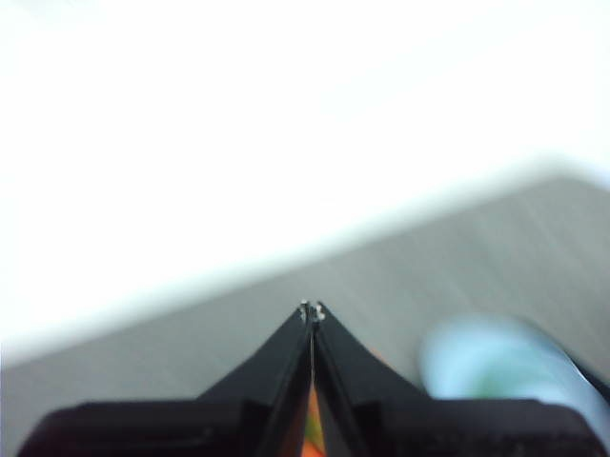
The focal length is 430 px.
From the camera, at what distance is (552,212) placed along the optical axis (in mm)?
922

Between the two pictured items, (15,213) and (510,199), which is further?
(510,199)

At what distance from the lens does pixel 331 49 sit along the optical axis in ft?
2.38

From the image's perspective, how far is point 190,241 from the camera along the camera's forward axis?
766 millimetres

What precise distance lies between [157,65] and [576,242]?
2.640 ft

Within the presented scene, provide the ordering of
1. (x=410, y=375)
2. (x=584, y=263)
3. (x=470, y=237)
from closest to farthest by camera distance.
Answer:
(x=410, y=375), (x=584, y=263), (x=470, y=237)

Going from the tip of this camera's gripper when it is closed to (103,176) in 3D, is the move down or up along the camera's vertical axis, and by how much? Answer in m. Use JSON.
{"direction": "up", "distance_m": 0.108}

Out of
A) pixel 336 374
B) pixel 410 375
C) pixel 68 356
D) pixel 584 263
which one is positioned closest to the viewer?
pixel 336 374

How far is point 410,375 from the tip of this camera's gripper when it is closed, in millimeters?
533

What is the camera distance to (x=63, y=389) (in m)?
0.64

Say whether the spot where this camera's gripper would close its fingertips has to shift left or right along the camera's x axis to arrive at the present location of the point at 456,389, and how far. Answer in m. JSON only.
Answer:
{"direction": "right", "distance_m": 0.194}

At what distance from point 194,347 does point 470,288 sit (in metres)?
0.47

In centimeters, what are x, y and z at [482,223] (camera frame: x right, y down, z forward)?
(35.8, -1.2, 91.1)

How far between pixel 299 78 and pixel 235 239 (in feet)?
1.01

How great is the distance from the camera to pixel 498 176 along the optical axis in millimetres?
977

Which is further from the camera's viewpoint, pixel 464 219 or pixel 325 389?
pixel 464 219

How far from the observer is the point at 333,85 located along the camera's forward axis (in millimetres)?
756

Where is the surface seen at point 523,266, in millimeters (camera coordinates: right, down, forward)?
(382, 67, 786)

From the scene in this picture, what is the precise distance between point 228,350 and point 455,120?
25.26 inches

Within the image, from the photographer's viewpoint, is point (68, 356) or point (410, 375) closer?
point (410, 375)

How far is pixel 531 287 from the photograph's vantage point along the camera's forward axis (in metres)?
0.74

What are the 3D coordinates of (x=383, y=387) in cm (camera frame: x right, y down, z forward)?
(1.3, 3.0, 8.2)

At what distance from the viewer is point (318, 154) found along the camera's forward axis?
31.74 inches

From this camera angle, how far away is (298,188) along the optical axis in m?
0.82

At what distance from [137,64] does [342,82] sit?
13.11 inches

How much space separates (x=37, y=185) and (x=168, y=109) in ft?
0.74

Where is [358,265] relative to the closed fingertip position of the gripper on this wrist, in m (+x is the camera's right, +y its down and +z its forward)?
(0.090, 0.043, 0.697)
